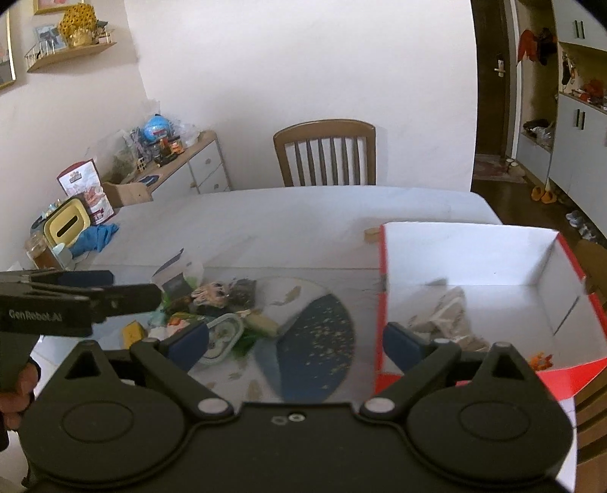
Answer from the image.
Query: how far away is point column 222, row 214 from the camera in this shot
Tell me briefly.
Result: 671 mm or so.
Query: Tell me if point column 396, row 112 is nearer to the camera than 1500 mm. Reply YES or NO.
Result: YES
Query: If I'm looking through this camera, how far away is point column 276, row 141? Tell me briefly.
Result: 1169 mm or so.
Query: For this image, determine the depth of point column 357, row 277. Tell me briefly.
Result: About 437 mm.
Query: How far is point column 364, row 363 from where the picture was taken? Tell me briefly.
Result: 322 mm.
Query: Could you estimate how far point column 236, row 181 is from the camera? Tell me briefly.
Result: Point column 236, row 181 sits about 1466 mm away.
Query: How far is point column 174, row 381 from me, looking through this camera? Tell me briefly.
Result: The camera is 64 mm from point column 174, row 381.
